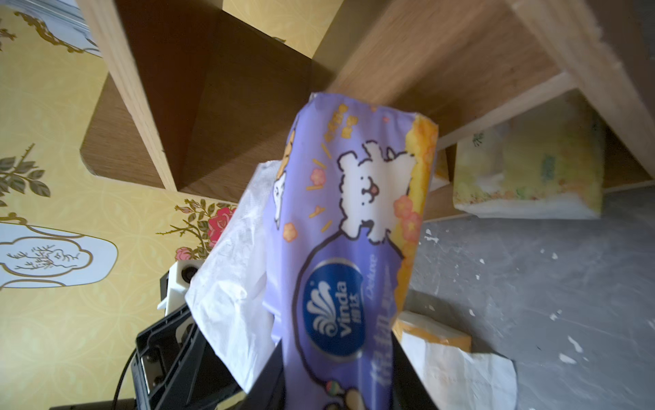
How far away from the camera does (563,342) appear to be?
0.193m

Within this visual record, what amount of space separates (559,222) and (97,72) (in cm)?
98.9

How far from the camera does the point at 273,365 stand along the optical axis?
0.071 metres

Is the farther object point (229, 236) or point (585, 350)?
point (585, 350)

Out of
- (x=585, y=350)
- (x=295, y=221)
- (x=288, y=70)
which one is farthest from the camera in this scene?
(x=288, y=70)

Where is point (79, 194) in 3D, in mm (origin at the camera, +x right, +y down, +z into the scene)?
(-633, -26, 569)

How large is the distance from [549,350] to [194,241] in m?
0.772

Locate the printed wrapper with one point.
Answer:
(330, 248)

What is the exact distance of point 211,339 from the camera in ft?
0.380

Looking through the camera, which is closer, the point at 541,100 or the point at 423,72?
the point at 541,100

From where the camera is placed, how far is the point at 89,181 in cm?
58.0

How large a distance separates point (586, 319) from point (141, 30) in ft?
1.081

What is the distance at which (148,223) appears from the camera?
0.631 metres

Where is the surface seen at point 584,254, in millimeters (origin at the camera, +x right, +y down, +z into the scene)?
(209, 38, 192)

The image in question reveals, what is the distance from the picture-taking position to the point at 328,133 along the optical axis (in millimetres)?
77

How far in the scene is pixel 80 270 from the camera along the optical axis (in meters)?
0.558

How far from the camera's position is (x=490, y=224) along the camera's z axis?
0.259 meters

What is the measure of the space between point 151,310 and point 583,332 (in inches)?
32.92
